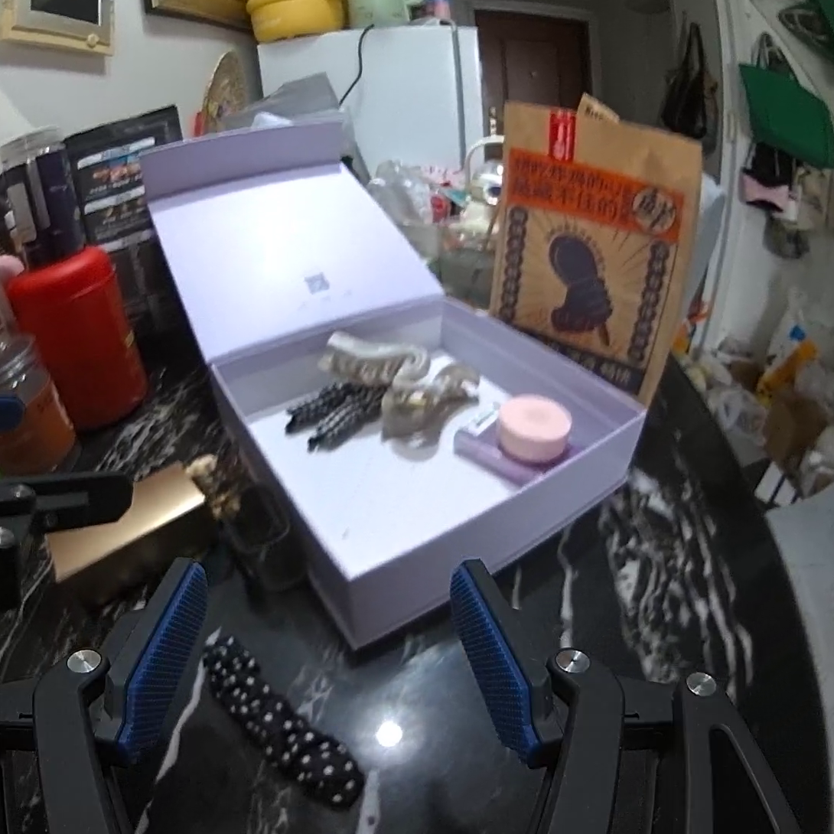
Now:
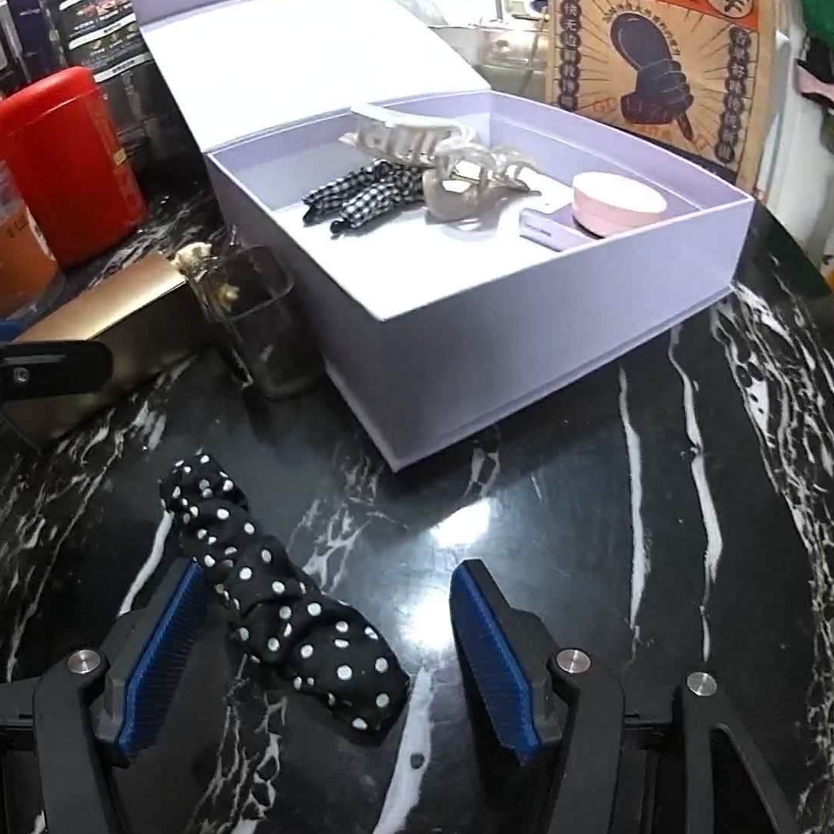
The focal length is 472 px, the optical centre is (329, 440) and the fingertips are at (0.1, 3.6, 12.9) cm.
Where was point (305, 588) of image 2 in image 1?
[302, 723]
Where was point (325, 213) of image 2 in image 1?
[303, 424]
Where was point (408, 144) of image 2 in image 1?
[370, 370]
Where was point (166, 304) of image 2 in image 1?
[188, 518]
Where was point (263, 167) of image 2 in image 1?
[254, 377]
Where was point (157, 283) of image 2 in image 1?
[180, 500]
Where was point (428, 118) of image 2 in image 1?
[388, 347]
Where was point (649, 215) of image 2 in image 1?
[554, 443]
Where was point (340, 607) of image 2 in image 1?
[323, 734]
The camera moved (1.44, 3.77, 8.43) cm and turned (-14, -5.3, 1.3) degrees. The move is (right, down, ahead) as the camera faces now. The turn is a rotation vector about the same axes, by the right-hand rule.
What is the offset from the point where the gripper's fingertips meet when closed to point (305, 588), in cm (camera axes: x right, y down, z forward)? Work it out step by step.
Same point in image 1: (302, 723)
Lens distortion: noticeable, but triangulation still works here
With the camera's turn undone = (302, 723) rotated by (14, 5.3, -1.3) degrees = (351, 584)
Parallax in x = 351 - 305 = 46 px
Pixels from centre = 351 - 329 = 22 px
Depth = (focal length * move right - pixels from centre * move ahead) / parallax = (472 * 1.44 - 22 * 8.43) / 46 = (679.68 - 185.46) / 46 = 494.22 / 46 = 10.7 cm
Right of the camera = (x - centre x) * depth / focal length = (305 - 329) * 10.7 / 472 = -0.5 cm
Down from the camera = (y - centre y) * depth / focal length = (588 - 440) * 10.7 / 472 = 3.4 cm
Offset = (right, down, depth) - fingertips = (-0.5, 3.4, 10.7) - (0.1, 3.6, 12.9) = (-0.6, -0.2, -2.2) cm
Would the fingertips close on that exact spot? yes
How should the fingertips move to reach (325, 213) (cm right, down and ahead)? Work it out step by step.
Same point in image 1: (303, 424)
Lens distortion: too large to triangulate
Depth by eye ~ 26.6 cm
Right of the camera ~ -0.2 cm
Down from the camera ~ -14.0 cm
Offset = (right, down, depth) - fingertips = (-0.2, -14.0, 26.6) - (0.1, 3.6, 12.9) = (-0.3, -17.6, 13.7) cm
Would the fingertips close on that exact spot? no
